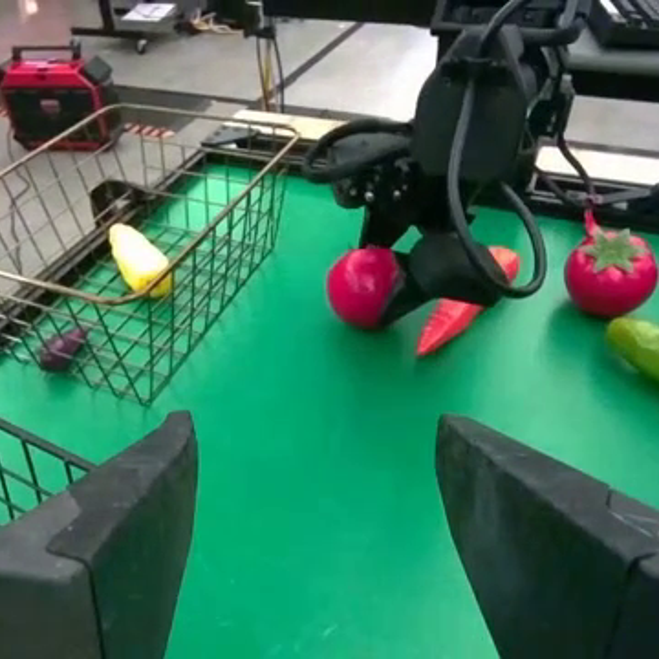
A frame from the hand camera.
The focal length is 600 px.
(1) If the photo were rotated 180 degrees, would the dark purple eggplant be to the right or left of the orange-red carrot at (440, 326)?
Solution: right
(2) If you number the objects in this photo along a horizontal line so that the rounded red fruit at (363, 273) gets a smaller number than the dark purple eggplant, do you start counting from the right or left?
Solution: right
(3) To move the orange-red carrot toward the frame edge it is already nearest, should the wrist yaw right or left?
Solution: left
